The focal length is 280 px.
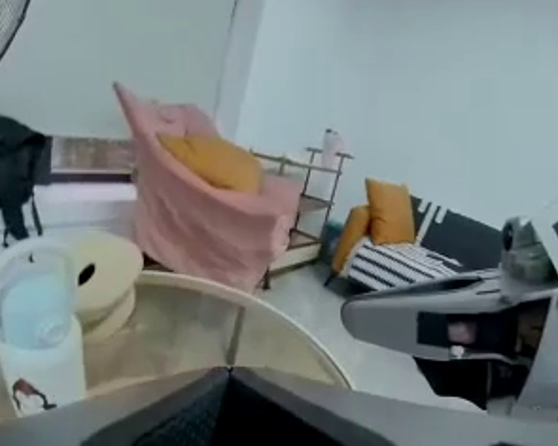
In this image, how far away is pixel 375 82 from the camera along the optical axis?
2.05 metres

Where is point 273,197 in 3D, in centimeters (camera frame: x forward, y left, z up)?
(124.3, 2.4, 11.2)

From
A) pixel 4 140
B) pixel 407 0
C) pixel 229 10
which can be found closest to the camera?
pixel 4 140

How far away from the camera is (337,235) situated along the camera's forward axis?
2.06 metres

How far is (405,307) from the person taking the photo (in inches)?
5.90

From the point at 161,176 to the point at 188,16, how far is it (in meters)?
1.02

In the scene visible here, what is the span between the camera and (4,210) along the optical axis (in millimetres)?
729

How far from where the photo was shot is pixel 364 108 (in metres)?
2.13

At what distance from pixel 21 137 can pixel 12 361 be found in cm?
100.8

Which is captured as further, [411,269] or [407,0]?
[407,0]

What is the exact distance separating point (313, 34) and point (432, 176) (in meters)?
1.25

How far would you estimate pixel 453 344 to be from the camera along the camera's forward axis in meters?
0.13

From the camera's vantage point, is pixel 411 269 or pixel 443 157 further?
pixel 443 157

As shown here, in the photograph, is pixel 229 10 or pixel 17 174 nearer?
pixel 17 174

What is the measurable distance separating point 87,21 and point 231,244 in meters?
1.14

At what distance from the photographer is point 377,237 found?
158.2 cm

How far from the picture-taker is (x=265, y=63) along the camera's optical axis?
1.50 meters

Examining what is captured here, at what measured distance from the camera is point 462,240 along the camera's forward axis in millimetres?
1783

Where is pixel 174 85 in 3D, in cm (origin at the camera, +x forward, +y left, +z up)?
(135.1, 52.8, 73.2)

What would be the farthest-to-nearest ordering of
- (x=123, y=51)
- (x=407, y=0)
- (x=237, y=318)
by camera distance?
1. (x=407, y=0)
2. (x=123, y=51)
3. (x=237, y=318)

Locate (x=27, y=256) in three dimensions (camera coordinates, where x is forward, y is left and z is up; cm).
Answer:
(16.5, 18.9, -2.5)

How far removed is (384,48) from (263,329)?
2255mm

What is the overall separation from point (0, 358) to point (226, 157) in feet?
3.00
